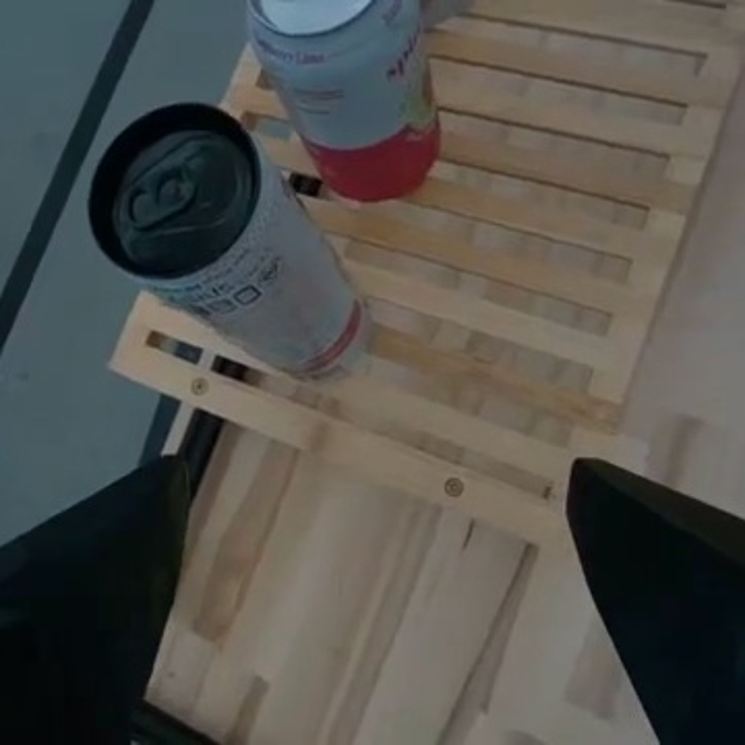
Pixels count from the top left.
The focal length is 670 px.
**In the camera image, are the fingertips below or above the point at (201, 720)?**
Above.

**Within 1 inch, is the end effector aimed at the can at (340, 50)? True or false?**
false

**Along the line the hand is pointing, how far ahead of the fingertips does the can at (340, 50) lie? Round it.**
16 centimetres forward.

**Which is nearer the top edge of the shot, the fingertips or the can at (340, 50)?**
The can at (340, 50).

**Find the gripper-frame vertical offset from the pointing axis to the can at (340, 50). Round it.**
8 centimetres up.

